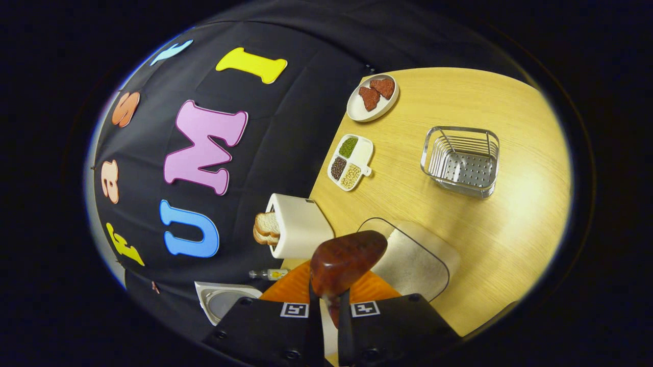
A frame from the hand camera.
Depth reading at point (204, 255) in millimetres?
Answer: 549 mm
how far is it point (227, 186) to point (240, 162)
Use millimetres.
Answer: 121 mm
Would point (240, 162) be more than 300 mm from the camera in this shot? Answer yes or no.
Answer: Yes
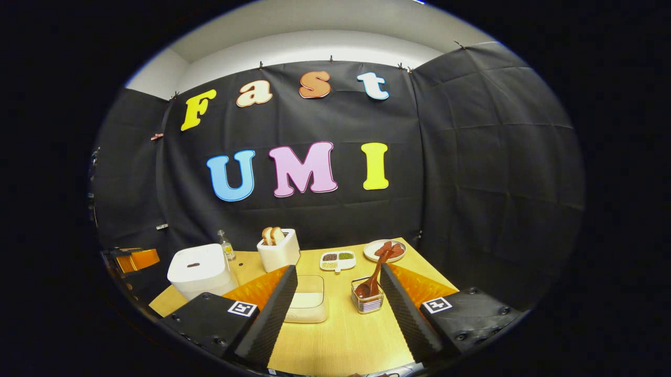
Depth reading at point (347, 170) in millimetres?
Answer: 950 mm
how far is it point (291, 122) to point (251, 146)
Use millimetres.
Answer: 276 mm
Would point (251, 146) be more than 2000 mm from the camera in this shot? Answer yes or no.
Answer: No
